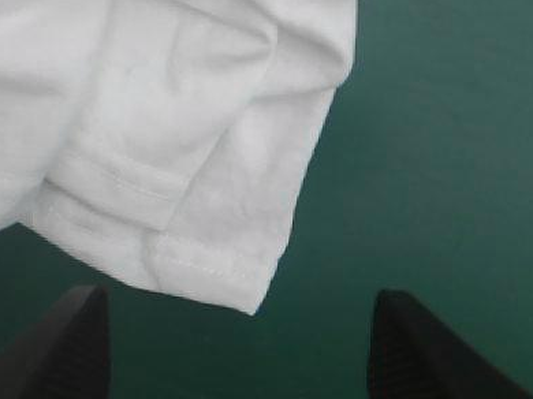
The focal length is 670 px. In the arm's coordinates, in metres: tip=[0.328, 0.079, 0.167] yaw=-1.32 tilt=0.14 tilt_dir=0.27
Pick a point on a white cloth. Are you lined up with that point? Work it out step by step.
White cloth: at (94, 53)
Going straight down, the gripper lands at: (237, 203)
Error right in the image ≈ -0.042 m
Error up in the image ≈ 0.044 m
Image right, in the arm's axes = (cos(yaw), sin(yaw)) = (cos(-1.32), sin(-1.32)) = (0.248, -0.969)
Image up, in the arm's axes = (-sin(yaw), cos(yaw)) = (0.969, 0.248)
Move = error right × image right + error up × image up = -0.042 × (0.248, -0.969) + 0.044 × (0.969, 0.248) = (0.032, 0.052) m
New position = tip + move = (0.328, 0.079) + (0.032, 0.052) = (0.360, 0.131) m
Distance to move = √(0.032² + 0.052²) = 0.061 m
Lined up (within 0.02 m)? 0.061 ≥ 0.02, so no
